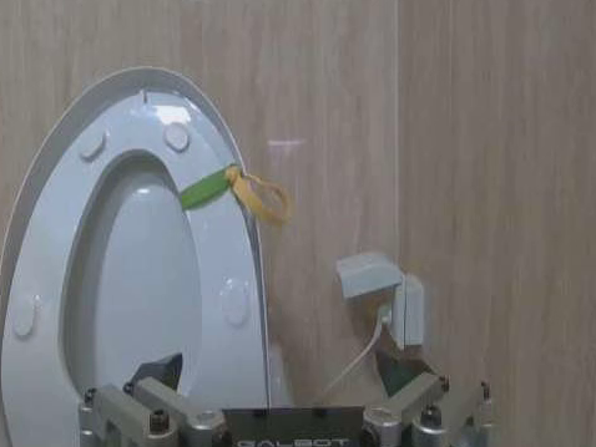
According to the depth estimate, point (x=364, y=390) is 89.2 cm from the camera.
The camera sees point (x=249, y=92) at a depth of 87.2 cm.
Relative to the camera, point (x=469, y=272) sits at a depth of 60.8 cm.
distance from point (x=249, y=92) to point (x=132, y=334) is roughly 46.8 cm
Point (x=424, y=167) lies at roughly 76.6 cm from the camera.
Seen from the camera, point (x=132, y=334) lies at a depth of 58.1 cm.
